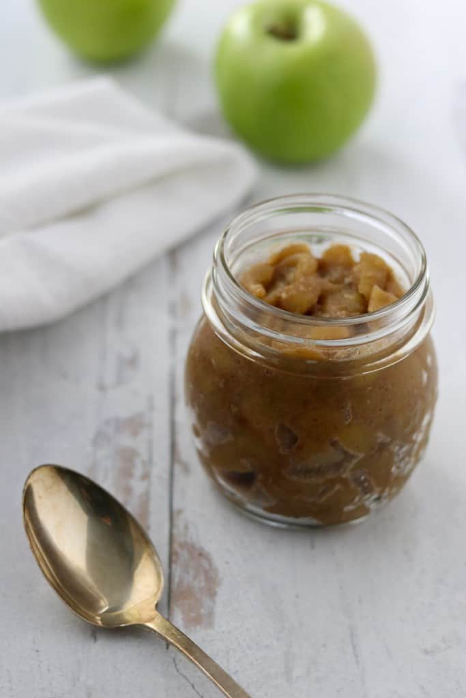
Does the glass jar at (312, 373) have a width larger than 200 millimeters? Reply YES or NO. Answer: NO
